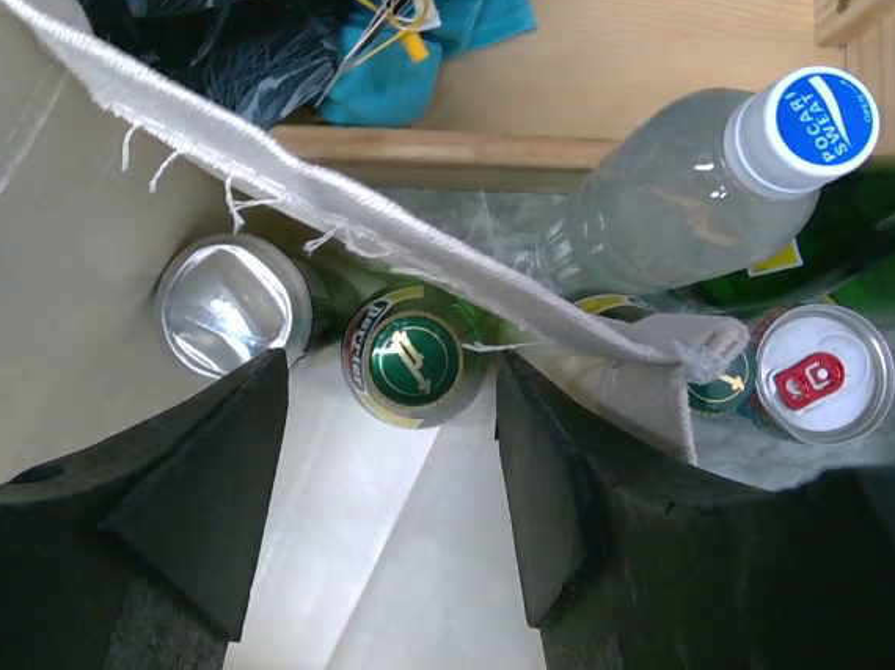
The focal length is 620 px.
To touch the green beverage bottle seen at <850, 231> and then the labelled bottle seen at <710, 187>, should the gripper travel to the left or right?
left
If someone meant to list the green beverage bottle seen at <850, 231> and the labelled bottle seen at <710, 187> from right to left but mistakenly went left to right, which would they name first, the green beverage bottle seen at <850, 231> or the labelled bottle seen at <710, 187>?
the labelled bottle
